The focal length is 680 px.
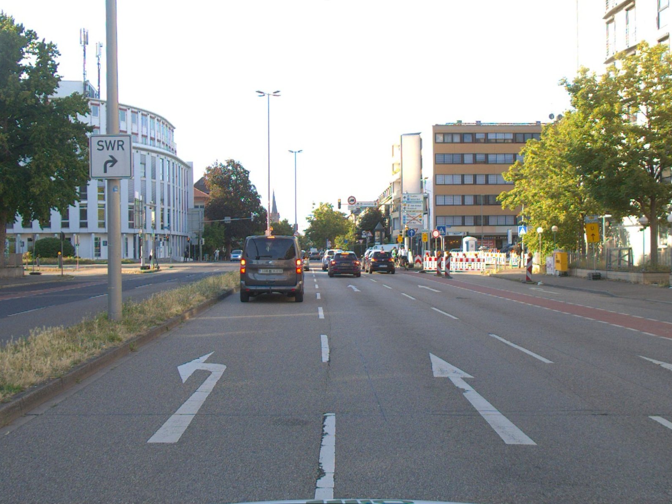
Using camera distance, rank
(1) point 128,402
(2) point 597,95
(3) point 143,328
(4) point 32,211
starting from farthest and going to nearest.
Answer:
(4) point 32,211, (2) point 597,95, (3) point 143,328, (1) point 128,402

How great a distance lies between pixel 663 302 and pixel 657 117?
41.9ft

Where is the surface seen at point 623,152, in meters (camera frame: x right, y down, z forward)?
(12.10, -4.01, 28.78)

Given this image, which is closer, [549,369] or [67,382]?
[67,382]

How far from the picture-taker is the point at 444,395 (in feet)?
24.0

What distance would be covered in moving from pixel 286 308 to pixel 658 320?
904 centimetres

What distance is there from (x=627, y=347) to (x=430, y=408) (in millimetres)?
5664

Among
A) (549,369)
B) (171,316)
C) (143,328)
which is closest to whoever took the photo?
(549,369)

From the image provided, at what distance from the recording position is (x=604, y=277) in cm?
3296

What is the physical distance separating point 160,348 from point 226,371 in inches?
93.0

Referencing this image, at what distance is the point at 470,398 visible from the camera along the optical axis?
23.8 ft

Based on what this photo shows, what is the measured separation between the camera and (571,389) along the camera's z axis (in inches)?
303

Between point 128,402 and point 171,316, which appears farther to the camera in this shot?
point 171,316

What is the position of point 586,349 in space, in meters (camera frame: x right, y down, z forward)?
(3.98, 1.47, 10.83)

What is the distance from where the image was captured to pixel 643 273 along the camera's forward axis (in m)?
29.3

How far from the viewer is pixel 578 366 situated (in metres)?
9.17

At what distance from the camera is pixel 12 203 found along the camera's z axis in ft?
144

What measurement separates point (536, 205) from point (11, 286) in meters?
32.1

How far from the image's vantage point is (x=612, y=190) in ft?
97.7

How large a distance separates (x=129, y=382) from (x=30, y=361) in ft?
3.64

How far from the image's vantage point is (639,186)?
28.0m

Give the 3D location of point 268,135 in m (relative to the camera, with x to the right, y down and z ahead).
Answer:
(-5.78, -9.51, 57.74)

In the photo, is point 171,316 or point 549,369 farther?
point 171,316
